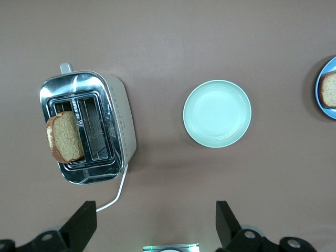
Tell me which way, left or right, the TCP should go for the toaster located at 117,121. left
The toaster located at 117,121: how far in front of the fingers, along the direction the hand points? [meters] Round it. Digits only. 0.29
